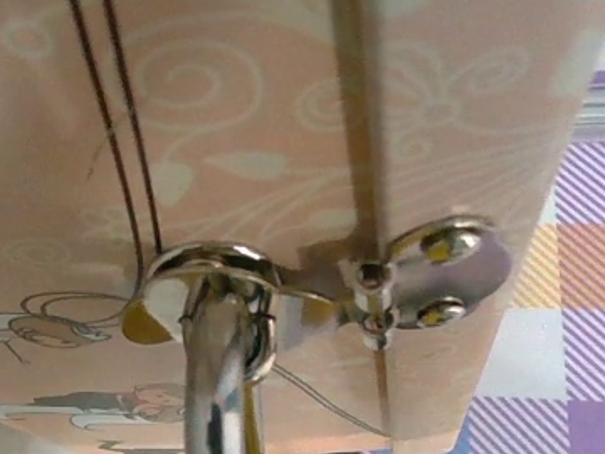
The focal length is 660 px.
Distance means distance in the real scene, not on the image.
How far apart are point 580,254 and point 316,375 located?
2.057ft

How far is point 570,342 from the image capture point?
0.641m

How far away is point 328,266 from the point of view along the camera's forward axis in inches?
2.84

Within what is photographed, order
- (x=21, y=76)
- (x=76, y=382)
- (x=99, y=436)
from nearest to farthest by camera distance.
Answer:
(x=21, y=76) < (x=76, y=382) < (x=99, y=436)

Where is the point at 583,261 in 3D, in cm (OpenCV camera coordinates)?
(27.5, 3.5, 66.8)

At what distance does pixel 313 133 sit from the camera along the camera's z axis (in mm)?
56

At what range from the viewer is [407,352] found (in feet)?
0.325

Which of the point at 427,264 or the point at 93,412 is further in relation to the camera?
the point at 93,412

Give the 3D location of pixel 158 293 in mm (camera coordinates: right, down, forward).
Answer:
(-15, 7, 69)

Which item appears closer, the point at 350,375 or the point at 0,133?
the point at 0,133

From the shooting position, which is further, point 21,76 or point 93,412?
point 93,412

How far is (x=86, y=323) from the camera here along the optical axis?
82mm

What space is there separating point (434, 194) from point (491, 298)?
0.021m

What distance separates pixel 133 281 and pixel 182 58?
3.3 centimetres

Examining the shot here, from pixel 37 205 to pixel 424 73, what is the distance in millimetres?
37

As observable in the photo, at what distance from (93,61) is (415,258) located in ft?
0.121

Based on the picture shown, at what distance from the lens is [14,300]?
0.249ft

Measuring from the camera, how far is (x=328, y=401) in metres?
0.117

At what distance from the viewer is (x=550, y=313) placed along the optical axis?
25.73 inches

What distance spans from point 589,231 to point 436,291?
0.662m

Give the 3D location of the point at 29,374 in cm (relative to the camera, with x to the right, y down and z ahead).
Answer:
(-4.2, 2.3, 9.7)

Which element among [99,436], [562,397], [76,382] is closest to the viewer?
[76,382]

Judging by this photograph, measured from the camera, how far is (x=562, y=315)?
652mm
